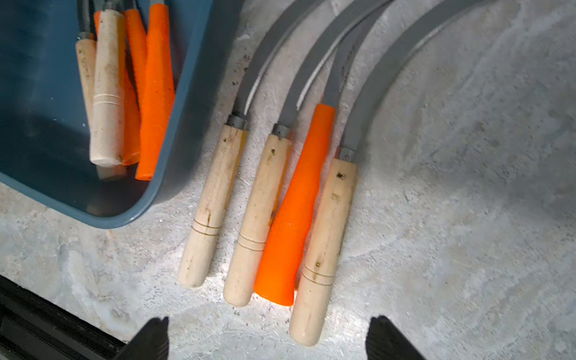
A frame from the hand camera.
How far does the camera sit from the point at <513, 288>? 216 mm.
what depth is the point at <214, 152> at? 239 mm.
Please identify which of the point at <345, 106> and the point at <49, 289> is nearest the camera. The point at <345, 106>.
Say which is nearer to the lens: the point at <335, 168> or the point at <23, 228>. The point at <335, 168>.
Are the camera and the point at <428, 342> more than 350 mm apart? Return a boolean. False
